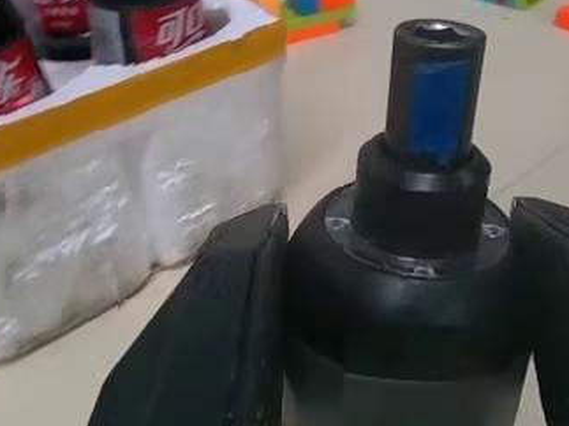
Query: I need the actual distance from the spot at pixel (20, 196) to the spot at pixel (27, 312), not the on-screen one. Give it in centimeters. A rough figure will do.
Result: Roughly 5 cm in a straight line.
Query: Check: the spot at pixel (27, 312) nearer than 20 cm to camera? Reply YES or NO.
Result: NO
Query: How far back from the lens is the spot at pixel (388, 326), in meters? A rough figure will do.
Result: I'd estimate 0.08 m.
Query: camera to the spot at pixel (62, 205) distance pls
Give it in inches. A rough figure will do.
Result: The camera is 10 in from the spot at pixel (62, 205).
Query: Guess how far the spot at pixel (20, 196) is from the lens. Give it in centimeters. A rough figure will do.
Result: 25 cm from the camera.
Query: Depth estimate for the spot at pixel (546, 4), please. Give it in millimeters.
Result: 554 mm.
